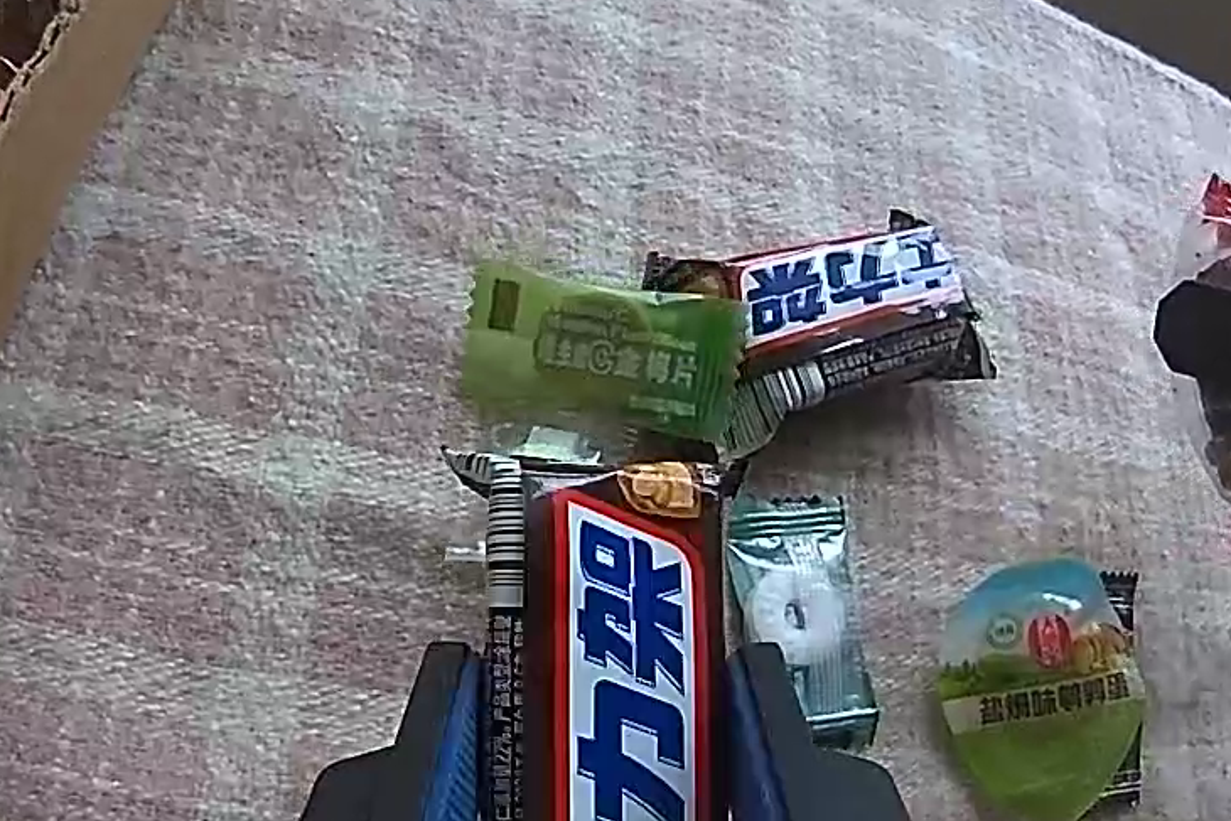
Quick one: in the image, is the green candy packet down or up from the pink checked cloth at 559,14? Answer: down
As seen in the frame, should the pink checked cloth at 559,14 be carried up or down to reach the round green jelly cup? Answer: down
What horizontal direction, left or right, takes the round green jelly cup to the green candy packet in this picture? Answer: left
Relative position in the image: is the pink checked cloth at 559,14 right or left of the round green jelly cup? Answer: left
Is the green candy packet wider than a width of 4 cm? Yes or no? Answer: no
